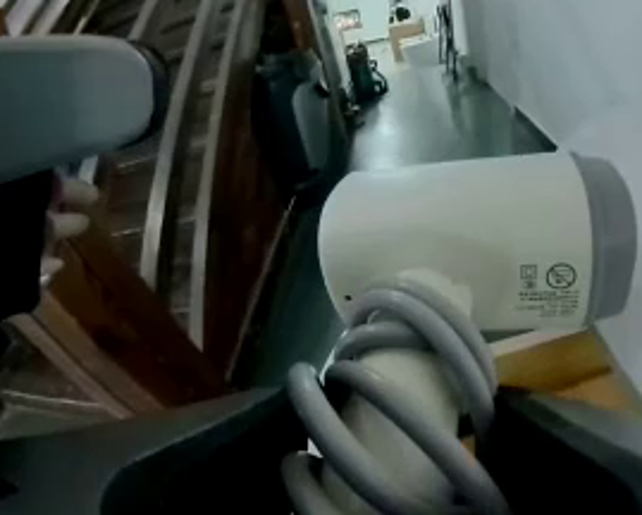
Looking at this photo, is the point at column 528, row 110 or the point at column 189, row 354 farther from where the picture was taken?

The point at column 528, row 110.

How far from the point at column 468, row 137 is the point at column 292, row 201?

4.2 feet.

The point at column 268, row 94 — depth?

5.5 feet.

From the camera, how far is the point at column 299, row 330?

4.5 feet.

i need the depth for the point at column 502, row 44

7.1 feet.

